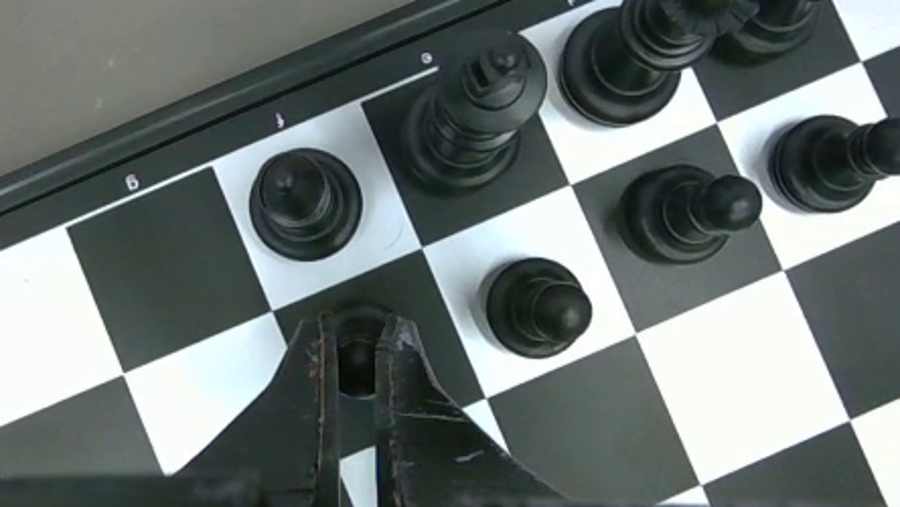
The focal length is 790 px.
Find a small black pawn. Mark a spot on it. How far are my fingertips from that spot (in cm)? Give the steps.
Where the fingertips would meet: pixel (364, 340), depth ≈ 14.9 cm
Small black pawn: pixel (828, 161), depth ≈ 16.1 cm
Ahead = object depth - fingertip depth = 16.1 - 14.9 = 1.2 cm
Right of the fingertips ≈ 9.5 cm
Down from the fingertips ≈ -3.5 cm
Distance = sqrt(ahead^2 + right^2 + down^2) = sqrt(1.2^2 + 9.5^2 + (-3.5)^2) = 10.2 cm
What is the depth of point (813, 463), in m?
0.17
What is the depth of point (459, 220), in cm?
17.4
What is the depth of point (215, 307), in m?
0.17
